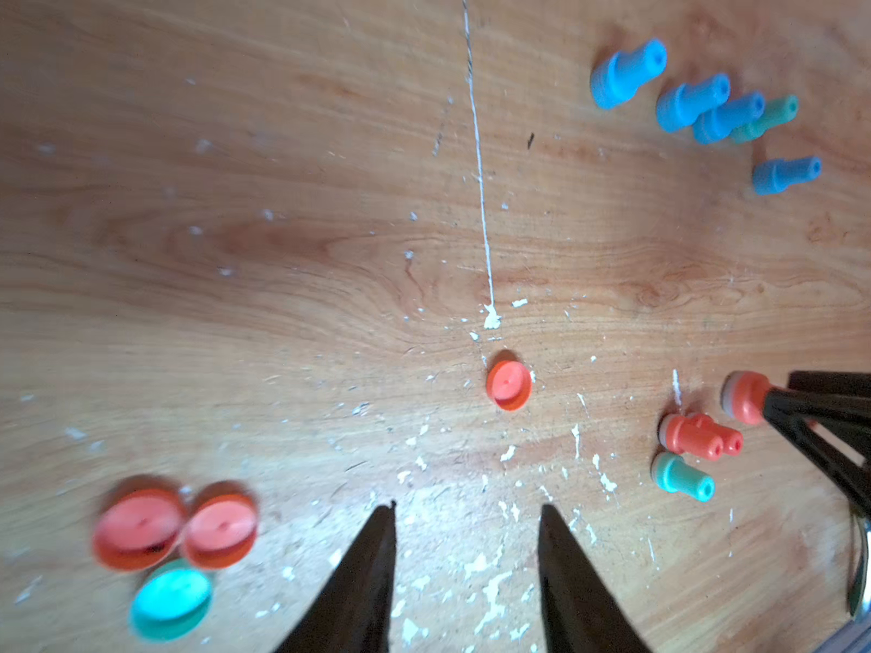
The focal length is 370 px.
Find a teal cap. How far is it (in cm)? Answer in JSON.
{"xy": [171, 599], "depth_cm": 14.6}
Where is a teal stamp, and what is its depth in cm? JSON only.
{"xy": [680, 476], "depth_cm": 26.1}
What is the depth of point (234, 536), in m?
0.156
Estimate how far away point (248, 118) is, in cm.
15.4
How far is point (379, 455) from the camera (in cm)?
18.5
